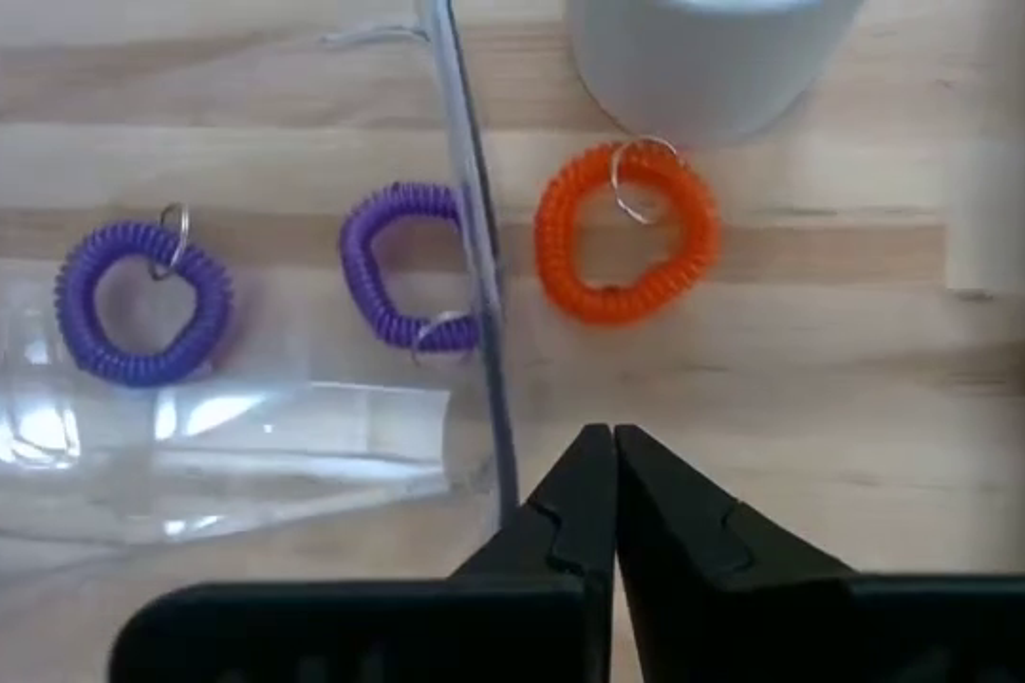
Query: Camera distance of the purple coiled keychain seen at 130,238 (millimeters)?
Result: about 192 mm
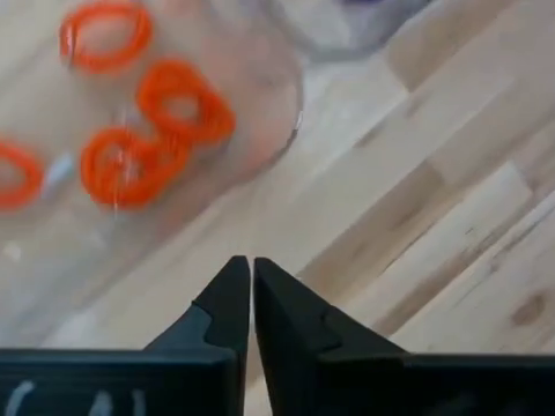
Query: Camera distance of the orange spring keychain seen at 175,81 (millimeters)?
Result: about 242 mm
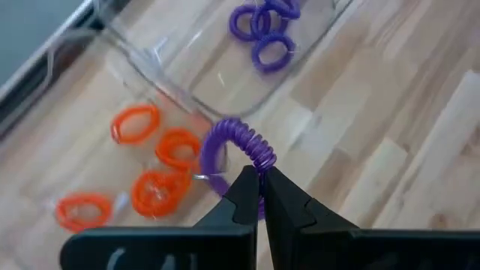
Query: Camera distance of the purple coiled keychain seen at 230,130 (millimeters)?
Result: about 120 mm
